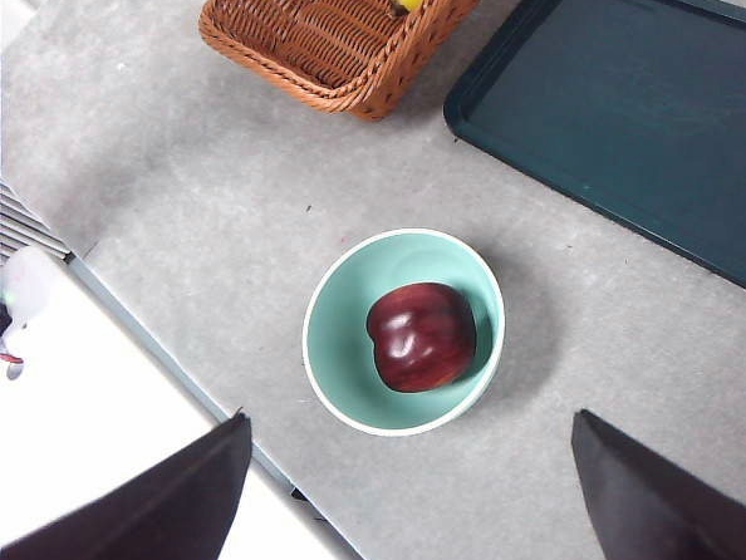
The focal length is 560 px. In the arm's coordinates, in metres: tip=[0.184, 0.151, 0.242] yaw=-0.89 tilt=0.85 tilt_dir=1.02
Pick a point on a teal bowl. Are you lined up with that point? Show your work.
Teal bowl: pixel (392, 259)
Where the gripper would land if lowered vertically: (553, 501)
Offset right in the picture ≈ -0.078 m
Offset up in the picture ≈ 0.139 m
Picture right, in the arm's axes = (cos(yaw), sin(yaw)) = (cos(-0.89), sin(-0.89)) = (0.629, -0.777)
Picture up, in the arm's axes = (-sin(yaw), cos(yaw)) = (0.777, 0.629)
Move = offset right × picture right + offset up × picture up = -0.078 × (0.629, -0.777) + 0.139 × (0.777, 0.629) = (0.059, 0.148) m
New position = tip + move = (0.184, 0.151) + (0.059, 0.148) = (0.243, 0.299) m
Length of the move = √(0.059² + 0.148²) = 0.159 m
Lined up (within 0.02 m)? 0.159 ≥ 0.02, so no
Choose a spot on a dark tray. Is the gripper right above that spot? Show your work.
Dark tray: pixel (654, 107)
Where the gripper would land if lowered vertically: (553, 501)
Offset right in the picture ≈ 0.088 m
Offset up in the picture ≈ 0.237 m
Picture right, in the arm's axes = (cos(yaw), sin(yaw)) = (cos(-0.89), sin(-0.89)) = (0.629, -0.777)
Picture up, in the arm's axes = (-sin(yaw), cos(yaw)) = (0.777, 0.629)
Move = offset right × picture right + offset up × picture up = 0.088 × (0.629, -0.777) + 0.237 × (0.777, 0.629) = (0.240, 0.081) m
New position = tip + move = (0.184, 0.151) + (0.240, 0.081) = (0.424, 0.232) m
Length of the move = √(0.240² + 0.081²) = 0.253 m
Lined up (within 0.02 m)? 0.253 ≥ 0.02, so no
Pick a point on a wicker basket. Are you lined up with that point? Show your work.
Wicker basket: pixel (333, 50)
Where the gripper would land if lowered vertically: (553, 501)
Offset right in the picture ≈ -0.142 m
Offset up in the picture ≈ 0.353 m
Picture right, in the arm's axes = (cos(yaw), sin(yaw)) = (cos(-0.89), sin(-0.89)) = (0.629, -0.777)
Picture up, in the arm's axes = (-sin(yaw), cos(yaw)) = (0.777, 0.629)
Move = offset right × picture right + offset up × picture up = -0.142 × (0.629, -0.777) + 0.353 × (0.777, 0.629) = (0.185, 0.332) m
New position = tip + move = (0.184, 0.151) + (0.185, 0.332) = (0.369, 0.483) m
Length of the move = √(0.185² + 0.332²) = 0.380 m
Lined up (within 0.02 m)? 0.380 ≥ 0.02, so no
